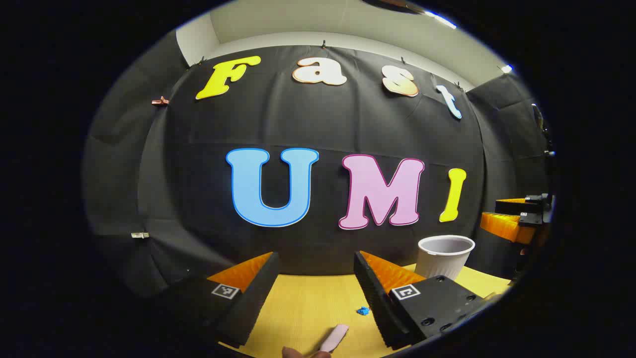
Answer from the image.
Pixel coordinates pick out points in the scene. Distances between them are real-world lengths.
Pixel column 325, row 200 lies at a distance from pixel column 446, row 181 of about 56.2 centimeters.
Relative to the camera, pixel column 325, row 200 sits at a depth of 52.9 centimeters.
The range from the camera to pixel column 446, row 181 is 54.6 centimeters.
